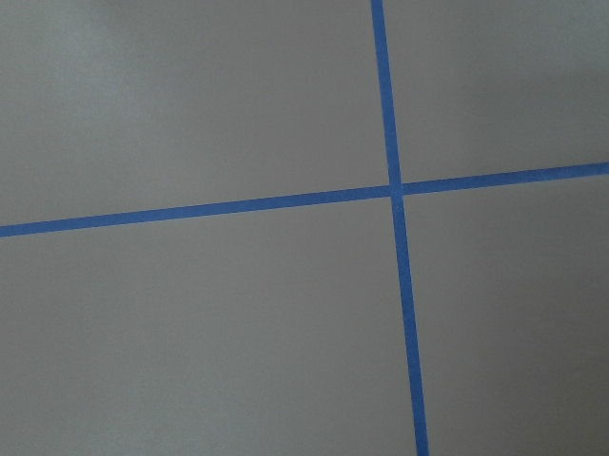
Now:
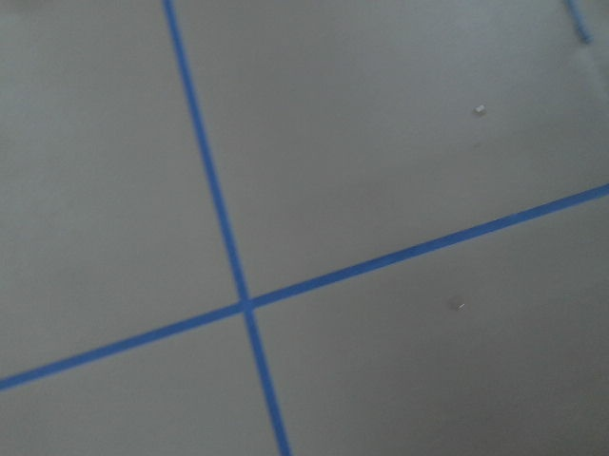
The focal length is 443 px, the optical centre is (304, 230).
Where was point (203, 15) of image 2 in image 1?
out of view
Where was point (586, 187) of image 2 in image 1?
out of view
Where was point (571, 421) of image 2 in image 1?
out of view
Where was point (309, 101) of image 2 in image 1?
out of view
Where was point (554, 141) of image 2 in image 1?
out of view
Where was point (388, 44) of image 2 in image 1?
out of view
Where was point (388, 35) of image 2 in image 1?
out of view
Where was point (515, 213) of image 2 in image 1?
out of view
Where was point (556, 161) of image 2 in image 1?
out of view
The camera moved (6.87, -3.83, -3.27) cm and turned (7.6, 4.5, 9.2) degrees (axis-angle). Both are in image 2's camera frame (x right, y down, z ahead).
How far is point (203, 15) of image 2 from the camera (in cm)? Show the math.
Same point in image 1: out of view, so can't triangulate
Depth by eye ≈ 45.4 cm
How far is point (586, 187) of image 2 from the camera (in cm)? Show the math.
Same point in image 1: out of view, so can't triangulate
Depth by eye ≈ 41.5 cm
